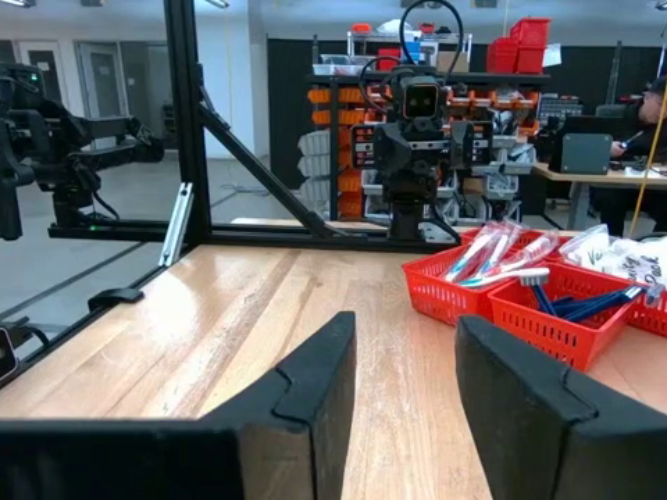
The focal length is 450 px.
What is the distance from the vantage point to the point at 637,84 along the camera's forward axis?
4.150 metres

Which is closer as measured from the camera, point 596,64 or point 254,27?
point 596,64

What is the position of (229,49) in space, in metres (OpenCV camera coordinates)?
(-1.118, -2.182, 4.937)

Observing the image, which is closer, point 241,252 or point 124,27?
point 241,252

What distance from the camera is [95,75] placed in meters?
4.992

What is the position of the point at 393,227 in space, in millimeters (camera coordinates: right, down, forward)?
(104, -39, 764)

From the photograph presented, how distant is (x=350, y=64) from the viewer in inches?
101.02

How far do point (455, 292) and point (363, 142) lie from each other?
0.232m

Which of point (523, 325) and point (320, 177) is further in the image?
point (320, 177)

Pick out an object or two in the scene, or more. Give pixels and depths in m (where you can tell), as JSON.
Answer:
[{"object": "tray", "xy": [557, 292]}, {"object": "person", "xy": [635, 118], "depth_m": 2.182}]

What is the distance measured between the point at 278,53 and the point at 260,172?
334.5cm

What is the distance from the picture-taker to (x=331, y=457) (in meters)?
0.071

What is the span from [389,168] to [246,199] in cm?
368.7

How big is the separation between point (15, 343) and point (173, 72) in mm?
457

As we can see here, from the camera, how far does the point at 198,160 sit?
2.469ft

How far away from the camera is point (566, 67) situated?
4.177 m

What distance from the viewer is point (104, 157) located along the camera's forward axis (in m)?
0.842

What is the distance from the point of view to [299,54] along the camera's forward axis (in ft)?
11.943
